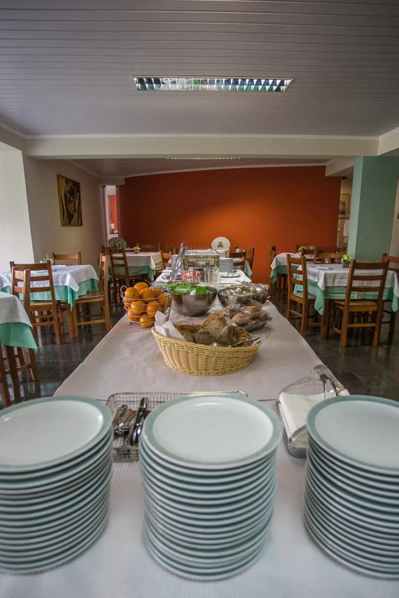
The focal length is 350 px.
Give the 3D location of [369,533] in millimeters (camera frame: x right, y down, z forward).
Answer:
(221, 305, 429)

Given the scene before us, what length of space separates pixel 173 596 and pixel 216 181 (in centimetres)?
853

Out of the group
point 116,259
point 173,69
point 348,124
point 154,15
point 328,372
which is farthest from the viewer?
point 116,259

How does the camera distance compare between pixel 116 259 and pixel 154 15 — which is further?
pixel 116 259

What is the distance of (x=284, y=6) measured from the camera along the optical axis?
2207 millimetres

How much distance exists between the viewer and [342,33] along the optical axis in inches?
96.5

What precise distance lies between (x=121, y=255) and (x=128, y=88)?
2.85 metres

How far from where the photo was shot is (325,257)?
542 centimetres

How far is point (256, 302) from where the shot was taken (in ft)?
5.26

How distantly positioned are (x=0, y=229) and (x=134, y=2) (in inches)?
166

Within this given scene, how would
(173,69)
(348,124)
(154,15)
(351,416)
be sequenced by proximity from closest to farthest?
(351,416) < (154,15) < (173,69) < (348,124)

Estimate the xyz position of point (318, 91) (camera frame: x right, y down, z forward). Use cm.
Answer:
(117, -202, 349)

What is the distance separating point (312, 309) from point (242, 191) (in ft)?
13.0

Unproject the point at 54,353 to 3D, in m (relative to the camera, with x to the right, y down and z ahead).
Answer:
(-1.42, 0.55, 3.39)

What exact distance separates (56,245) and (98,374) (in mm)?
5642

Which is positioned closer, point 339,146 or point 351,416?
point 351,416

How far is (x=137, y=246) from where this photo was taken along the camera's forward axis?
6.88 metres

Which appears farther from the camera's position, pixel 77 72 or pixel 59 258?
pixel 59 258

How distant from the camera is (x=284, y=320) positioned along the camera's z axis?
1.68 meters

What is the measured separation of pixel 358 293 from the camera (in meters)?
3.83

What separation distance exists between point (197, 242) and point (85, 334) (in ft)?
16.8

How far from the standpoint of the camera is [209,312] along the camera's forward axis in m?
1.70

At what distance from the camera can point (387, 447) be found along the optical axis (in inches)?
18.8
